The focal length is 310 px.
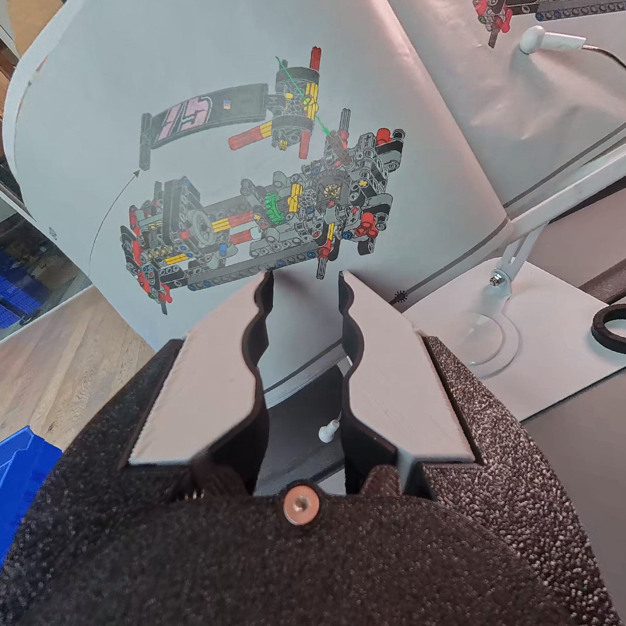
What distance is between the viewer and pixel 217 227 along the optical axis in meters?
0.147

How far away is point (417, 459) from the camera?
2.50 inches

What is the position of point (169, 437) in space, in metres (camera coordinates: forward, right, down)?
(0.067, -0.031, 0.027)

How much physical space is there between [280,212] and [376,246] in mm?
47

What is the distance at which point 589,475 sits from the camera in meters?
0.209

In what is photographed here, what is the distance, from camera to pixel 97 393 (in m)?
1.864

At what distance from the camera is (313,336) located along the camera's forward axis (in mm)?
158

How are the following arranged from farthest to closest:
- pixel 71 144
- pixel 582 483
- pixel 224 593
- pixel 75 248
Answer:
1. pixel 582 483
2. pixel 75 248
3. pixel 71 144
4. pixel 224 593

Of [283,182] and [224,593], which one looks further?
[283,182]

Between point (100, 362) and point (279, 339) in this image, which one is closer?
point (279, 339)

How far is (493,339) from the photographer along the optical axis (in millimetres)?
289

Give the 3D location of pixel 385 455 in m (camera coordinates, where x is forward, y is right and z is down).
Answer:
(0.068, 0.016, 0.031)

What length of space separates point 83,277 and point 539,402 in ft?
15.188

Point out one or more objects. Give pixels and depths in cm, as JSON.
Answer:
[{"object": "white book stand", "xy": [569, 191], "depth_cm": 15.2}, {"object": "instruction booklet", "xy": [224, 59], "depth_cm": 12.6}]

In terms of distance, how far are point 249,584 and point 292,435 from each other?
0.296 m

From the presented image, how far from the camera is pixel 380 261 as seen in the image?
145 millimetres

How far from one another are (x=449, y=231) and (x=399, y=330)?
6.9 cm

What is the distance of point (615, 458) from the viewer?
0.685 ft
